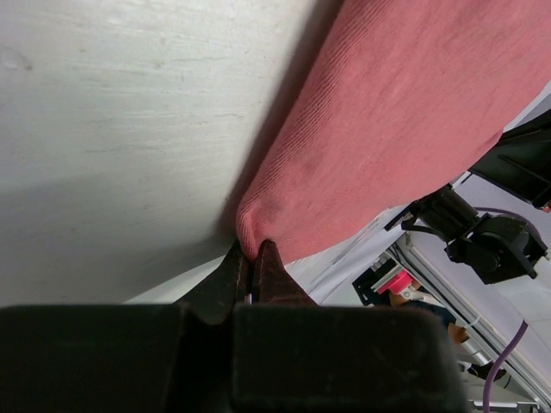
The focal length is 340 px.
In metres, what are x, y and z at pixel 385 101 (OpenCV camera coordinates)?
(0.040, -0.037, 0.115)

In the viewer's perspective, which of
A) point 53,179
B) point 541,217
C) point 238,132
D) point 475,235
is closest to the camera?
point 53,179

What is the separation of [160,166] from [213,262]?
0.254 feet

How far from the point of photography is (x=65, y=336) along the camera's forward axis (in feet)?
0.108

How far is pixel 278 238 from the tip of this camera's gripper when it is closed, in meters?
0.012

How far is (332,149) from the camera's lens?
0.116 metres

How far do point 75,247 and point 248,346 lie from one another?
6.6 cm

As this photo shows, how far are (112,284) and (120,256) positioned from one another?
0.049ft

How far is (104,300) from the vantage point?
0.364 ft

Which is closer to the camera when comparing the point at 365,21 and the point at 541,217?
the point at 365,21

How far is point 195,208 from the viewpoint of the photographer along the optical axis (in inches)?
4.07

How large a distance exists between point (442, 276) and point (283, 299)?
0.831m

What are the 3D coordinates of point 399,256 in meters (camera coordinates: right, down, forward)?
(0.338, 0.121, 0.870)

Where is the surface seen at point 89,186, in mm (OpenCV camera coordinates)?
(-37, -5, 69)

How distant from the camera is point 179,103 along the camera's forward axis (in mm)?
68

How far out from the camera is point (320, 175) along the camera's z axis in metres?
0.126

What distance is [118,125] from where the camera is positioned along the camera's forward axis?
0.063m

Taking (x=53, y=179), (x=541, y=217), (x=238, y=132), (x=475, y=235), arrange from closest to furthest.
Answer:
(x=53, y=179) < (x=238, y=132) < (x=475, y=235) < (x=541, y=217)

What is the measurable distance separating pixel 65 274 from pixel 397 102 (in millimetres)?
120

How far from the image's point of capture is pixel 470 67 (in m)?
0.141

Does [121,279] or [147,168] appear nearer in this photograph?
[147,168]

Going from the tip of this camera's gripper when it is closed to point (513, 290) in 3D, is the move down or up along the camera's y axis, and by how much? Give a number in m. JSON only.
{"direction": "down", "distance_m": 0.087}

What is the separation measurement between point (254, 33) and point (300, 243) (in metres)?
0.132

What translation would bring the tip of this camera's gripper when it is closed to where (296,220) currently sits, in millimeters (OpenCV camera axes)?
(18, -12, 3)

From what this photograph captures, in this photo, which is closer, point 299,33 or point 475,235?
point 299,33

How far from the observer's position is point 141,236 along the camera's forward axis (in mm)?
96

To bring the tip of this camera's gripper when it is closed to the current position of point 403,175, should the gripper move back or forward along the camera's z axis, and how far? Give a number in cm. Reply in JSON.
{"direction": "forward", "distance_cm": 5.8}
